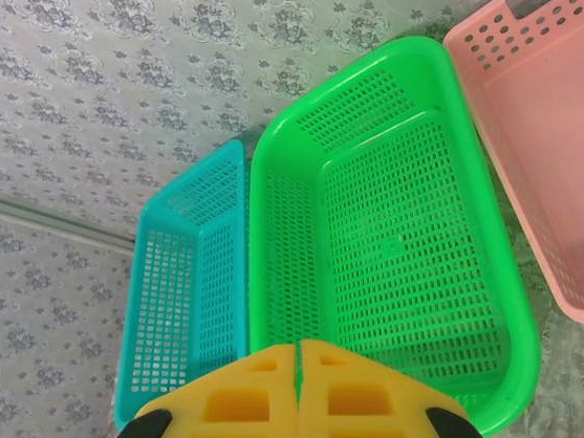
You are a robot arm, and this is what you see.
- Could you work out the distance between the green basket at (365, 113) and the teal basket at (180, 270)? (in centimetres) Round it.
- 40 centimetres
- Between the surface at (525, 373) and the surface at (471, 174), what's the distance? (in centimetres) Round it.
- 15 centimetres
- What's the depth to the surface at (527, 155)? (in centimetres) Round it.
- 39 centimetres
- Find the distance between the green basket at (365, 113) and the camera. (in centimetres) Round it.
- 50 centimetres
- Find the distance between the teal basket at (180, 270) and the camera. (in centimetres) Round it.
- 69 centimetres
